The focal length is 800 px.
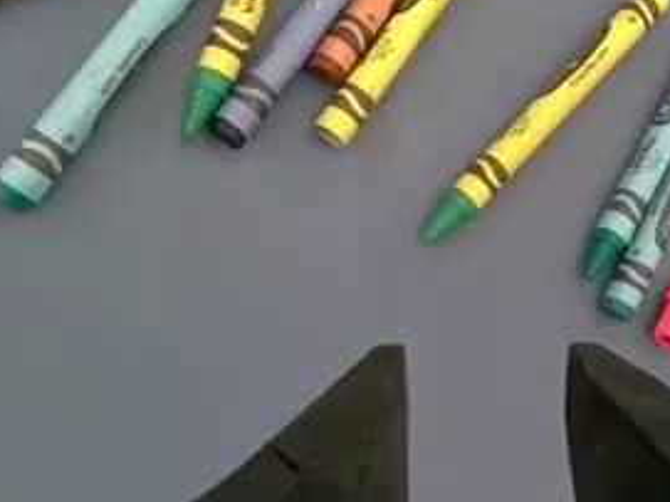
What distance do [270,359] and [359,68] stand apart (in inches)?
2.62

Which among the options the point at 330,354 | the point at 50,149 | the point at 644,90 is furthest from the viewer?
the point at 644,90

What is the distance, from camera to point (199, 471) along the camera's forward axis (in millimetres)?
174

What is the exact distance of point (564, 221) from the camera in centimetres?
19.6

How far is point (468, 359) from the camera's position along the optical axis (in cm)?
19.0

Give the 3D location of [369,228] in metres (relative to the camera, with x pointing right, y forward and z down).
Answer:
(0.008, 0.184, -0.005)

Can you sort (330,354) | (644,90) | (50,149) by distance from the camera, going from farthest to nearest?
(644,90) > (330,354) > (50,149)

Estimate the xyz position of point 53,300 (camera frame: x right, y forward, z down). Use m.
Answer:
(-0.056, 0.168, 0.010)

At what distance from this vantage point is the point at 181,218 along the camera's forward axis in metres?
0.17

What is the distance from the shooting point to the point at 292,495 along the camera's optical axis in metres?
0.07

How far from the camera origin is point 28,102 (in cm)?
16.7

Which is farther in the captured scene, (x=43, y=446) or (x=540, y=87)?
(x=540, y=87)

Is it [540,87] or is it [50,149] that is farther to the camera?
[540,87]

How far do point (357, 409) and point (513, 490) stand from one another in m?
0.12

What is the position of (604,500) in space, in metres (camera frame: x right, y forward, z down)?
(0.030, 0.088, 0.028)

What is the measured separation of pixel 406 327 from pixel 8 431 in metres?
0.09

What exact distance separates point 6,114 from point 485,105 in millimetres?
104

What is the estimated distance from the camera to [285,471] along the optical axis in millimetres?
71

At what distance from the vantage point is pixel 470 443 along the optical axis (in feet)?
0.62

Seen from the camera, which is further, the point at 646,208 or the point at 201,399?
the point at 646,208

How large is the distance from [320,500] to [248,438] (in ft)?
0.38

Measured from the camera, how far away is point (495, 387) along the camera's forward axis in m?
0.19

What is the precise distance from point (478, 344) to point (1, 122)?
0.11 m
